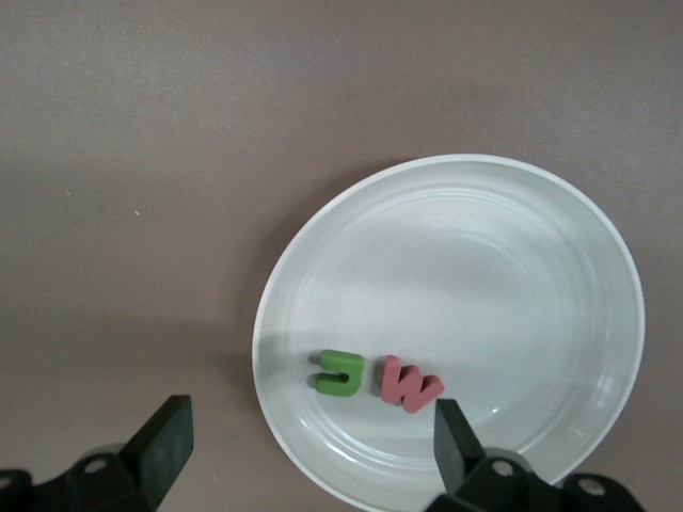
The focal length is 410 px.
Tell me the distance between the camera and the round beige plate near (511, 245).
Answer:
215 millimeters
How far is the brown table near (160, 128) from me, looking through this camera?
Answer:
199 millimeters
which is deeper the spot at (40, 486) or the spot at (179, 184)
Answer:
The spot at (179, 184)
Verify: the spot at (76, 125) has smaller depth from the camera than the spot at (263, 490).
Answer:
Yep
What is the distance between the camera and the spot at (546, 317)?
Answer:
225 millimeters
